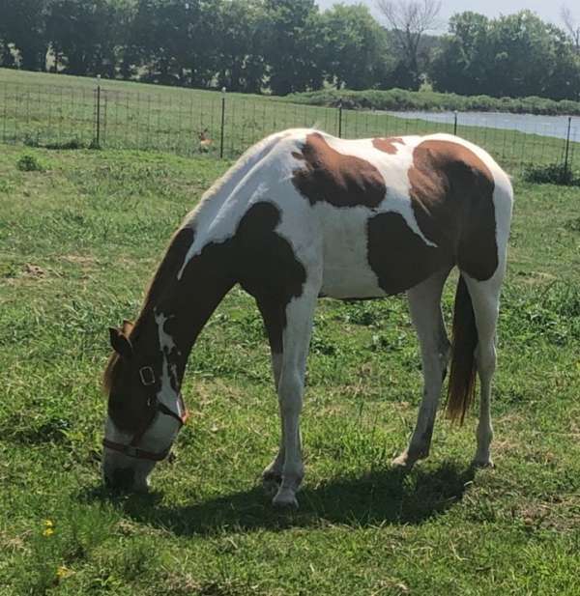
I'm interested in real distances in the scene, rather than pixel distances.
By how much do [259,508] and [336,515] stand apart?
1.33ft

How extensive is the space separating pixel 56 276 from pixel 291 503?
524 cm

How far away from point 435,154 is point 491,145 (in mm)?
28089

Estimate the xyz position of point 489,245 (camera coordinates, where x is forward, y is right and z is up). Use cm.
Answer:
(506, 121, 32)

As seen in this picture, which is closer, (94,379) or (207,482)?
(207,482)

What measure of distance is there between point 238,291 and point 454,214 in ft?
13.5

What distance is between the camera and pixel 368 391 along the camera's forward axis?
20.6ft

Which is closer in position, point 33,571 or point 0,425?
point 33,571

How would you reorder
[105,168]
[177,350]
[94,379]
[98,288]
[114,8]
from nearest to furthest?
[177,350], [94,379], [98,288], [105,168], [114,8]

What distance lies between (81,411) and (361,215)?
2147 mm

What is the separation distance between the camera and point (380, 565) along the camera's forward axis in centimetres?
381

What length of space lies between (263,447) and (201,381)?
1.31 m

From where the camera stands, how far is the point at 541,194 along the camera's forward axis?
1867cm

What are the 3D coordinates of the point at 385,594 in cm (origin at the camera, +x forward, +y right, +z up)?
(356, 41, -127)

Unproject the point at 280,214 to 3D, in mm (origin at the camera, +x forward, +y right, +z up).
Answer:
(4320, -48, 431)

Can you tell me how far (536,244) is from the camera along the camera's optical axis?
12.7 metres

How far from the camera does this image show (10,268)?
8867 millimetres

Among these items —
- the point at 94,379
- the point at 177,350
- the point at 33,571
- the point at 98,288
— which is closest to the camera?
the point at 33,571

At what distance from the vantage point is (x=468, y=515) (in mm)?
4449

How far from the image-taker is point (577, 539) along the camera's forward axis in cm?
414

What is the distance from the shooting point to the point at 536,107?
226 feet

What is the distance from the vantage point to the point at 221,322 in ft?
25.0

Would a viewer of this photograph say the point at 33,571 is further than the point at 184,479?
No
